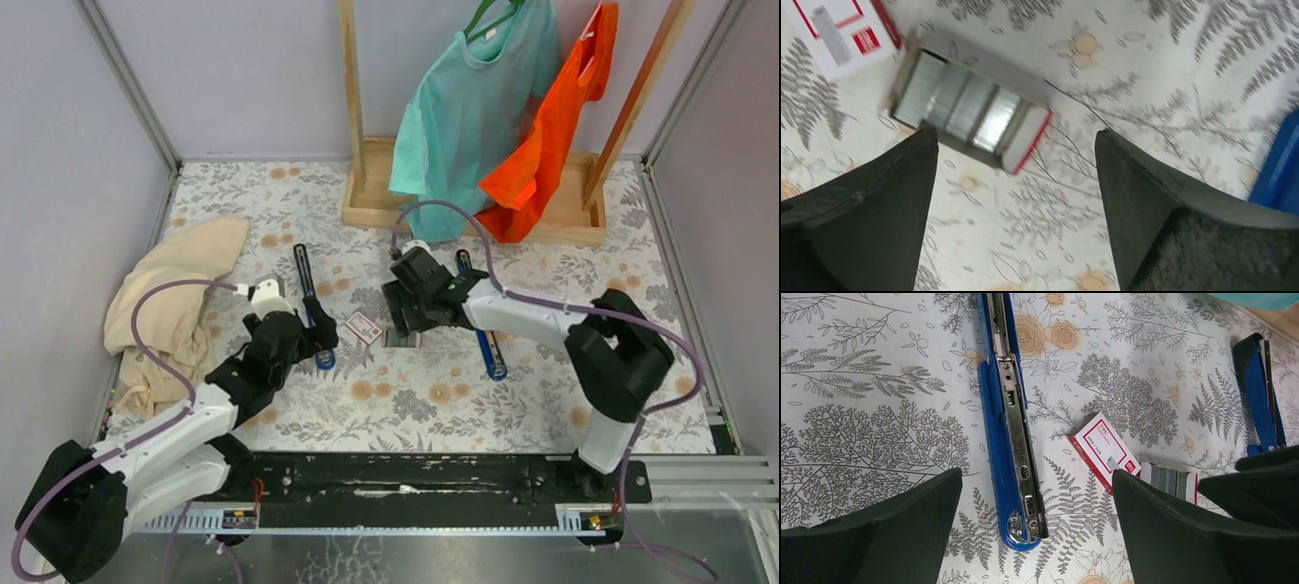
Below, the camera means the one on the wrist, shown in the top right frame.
### Could you estimate how far the staples seen at (960,104) is from the fingertips of the gripper?
Options: 4.8 centimetres | 7.8 centimetres | 12.6 centimetres
4.8 centimetres

